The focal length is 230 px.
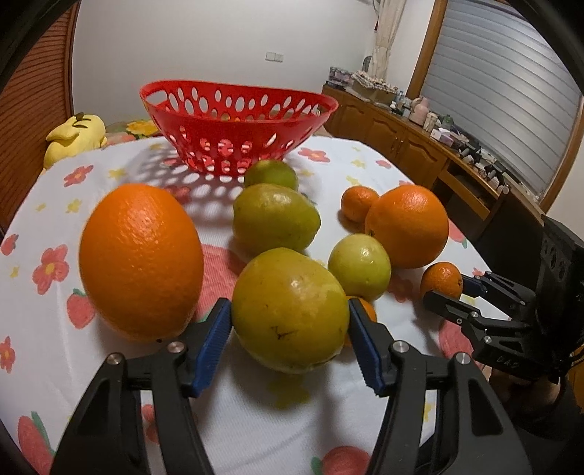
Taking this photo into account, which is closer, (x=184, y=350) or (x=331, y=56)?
(x=184, y=350)

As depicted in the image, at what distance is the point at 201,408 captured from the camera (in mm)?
94

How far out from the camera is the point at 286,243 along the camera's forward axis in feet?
0.532

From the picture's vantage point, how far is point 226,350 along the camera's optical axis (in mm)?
125

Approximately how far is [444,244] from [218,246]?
20.4cm

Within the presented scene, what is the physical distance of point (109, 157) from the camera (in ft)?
0.794

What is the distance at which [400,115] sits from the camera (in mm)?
1476

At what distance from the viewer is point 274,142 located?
0.199 m

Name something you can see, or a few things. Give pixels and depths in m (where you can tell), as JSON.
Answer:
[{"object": "big orange", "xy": [142, 260], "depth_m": 0.080}, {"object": "wooden sideboard", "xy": [421, 146], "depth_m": 1.212}, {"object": "red perforated basket", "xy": [234, 120]}, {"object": "large yellow-green fruit", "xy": [292, 289], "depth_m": 0.094}, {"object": "yellow plush toy", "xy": [74, 137]}, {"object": "flowered tablecloth", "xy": [46, 205]}]

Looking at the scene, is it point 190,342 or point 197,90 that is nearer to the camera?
point 190,342

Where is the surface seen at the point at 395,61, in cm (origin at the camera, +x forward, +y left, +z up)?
(149.6, -98.9, 169.0)

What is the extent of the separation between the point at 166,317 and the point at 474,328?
0.198 meters

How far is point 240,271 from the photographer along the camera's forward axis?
171 mm

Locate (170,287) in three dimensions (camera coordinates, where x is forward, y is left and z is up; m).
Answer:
(0.088, 0.054, -0.022)

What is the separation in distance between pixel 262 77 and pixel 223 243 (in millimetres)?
2145

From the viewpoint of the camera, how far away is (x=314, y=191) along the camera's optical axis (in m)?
0.276

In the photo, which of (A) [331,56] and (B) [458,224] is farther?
(A) [331,56]

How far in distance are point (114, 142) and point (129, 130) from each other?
0.169 meters
